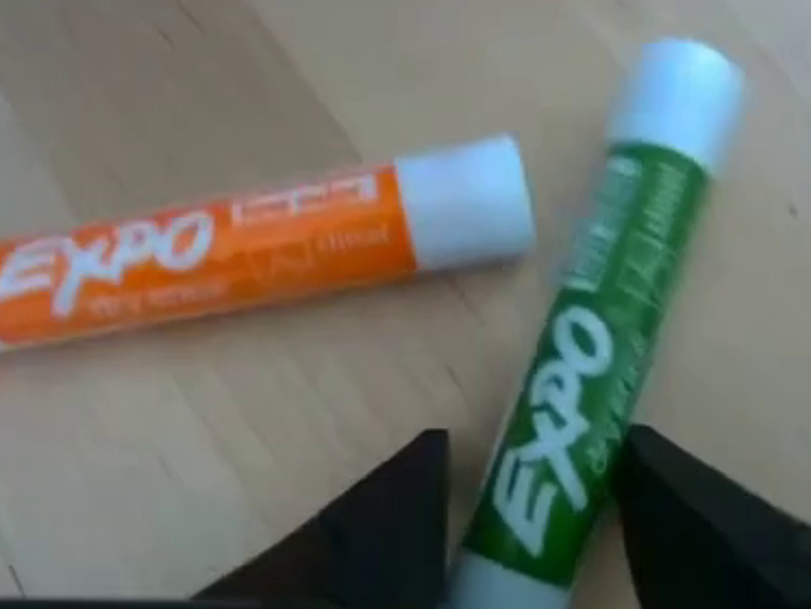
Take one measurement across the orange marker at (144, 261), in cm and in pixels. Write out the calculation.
Physical size ≈ 1.6 cm
Edge pixels: (137, 220), (156, 323)
Apparent size = √((156 - 137)² + (323 - 220)²) = 105 px
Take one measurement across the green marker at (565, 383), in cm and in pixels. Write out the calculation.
Physical size ≈ 1.5 cm
Edge pixels: (527, 370), (632, 406)
Apparent size = √((632 - 527)² + (406 - 370)²) = 111 px
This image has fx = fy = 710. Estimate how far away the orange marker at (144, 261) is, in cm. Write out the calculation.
Distance from the camera = focal length × physical size / apparent size = 710 × 1.6 / 105 = 10.8 cm
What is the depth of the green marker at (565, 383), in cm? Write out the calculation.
Distance from the camera = focal length × physical size / apparent size = 710 × 1.5 / 111 = 9.6 cm
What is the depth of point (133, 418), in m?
0.122
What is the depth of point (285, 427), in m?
0.121
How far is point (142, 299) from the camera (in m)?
0.109
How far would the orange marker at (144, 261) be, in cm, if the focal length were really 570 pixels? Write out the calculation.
Distance from the camera = focal length × physical size / apparent size = 570 × 1.6 / 105 = 8.7 cm
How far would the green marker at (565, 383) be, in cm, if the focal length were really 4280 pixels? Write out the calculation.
Distance from the camera = focal length × physical size / apparent size = 4280 × 1.5 / 111 = 57.8 cm
